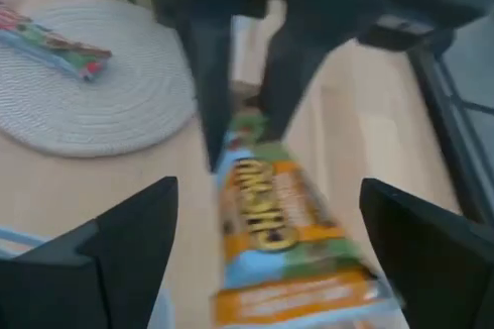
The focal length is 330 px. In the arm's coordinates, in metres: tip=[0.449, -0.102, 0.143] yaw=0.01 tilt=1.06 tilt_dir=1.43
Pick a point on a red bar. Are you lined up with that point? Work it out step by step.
Red bar: at (33, 36)
Going straight down, the gripper lands at: (197, 308)
Error right in the image ≈ -0.171 m
Error up in the image ≈ 0.203 m
Image right, in the arm's axes = (cos(yaw), sin(yaw)) = (cos(0.01), sin(0.01)) = (1.000, 0.010)
Image up, in the arm's axes = (-sin(yaw), cos(yaw)) = (-0.010, 1.000)
Move = error right × image right + error up × image up = -0.171 × (1.000, 0.010) + 0.203 × (-0.010, 1.000) = (-0.173, 0.201) m
New position = tip + move = (0.449, -0.102) + (-0.173, 0.201) = (0.276, 0.099) m
Length of the move = √((-0.173)² + 0.201²) = 0.265 m
Lined up (within 0.02 m)? 0.265 ≥ 0.02, so no
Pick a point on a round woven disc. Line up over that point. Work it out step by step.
Round woven disc: at (89, 97)
Going straight down, the gripper lands at: (197, 308)
Error right in the image ≈ -0.112 m
Error up in the image ≈ 0.157 m
Image right, in the arm's axes = (cos(yaw), sin(yaw)) = (cos(0.01), sin(0.01)) = (1.000, 0.010)
Image up, in the arm's axes = (-sin(yaw), cos(yaw)) = (-0.010, 1.000)
Move = error right × image right + error up × image up = -0.112 × (1.000, 0.010) + 0.157 × (-0.010, 1.000) = (-0.114, 0.156) m
New position = tip + move = (0.449, -0.102) + (-0.114, 0.156) = (0.335, 0.054) m
Length of the move = √((-0.114)² + 0.156²) = 0.193 m
Lined up already (within 0.02 m)? 0.193 ≥ 0.02, so no
